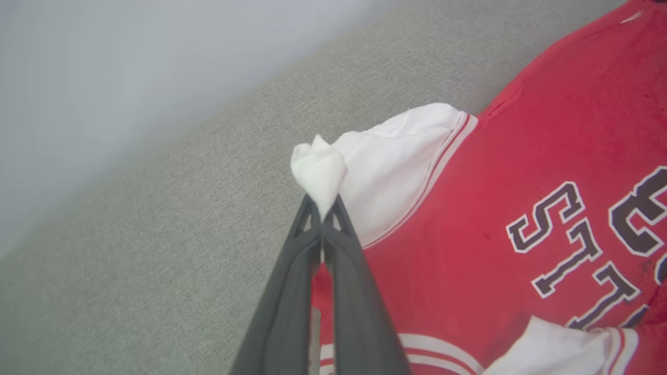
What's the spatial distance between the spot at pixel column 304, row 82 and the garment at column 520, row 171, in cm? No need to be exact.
25 cm.
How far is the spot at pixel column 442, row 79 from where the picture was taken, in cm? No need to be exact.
28 cm.
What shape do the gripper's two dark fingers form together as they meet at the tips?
They form a narrow, upside-down V shape.
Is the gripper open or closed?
The gripper is closed, with its tips together.
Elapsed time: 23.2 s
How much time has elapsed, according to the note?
The elapsed time is 23.2 s.
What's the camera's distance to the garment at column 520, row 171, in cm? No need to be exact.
22 cm.
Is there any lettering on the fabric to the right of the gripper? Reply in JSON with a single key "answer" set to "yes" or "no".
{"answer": "yes"}
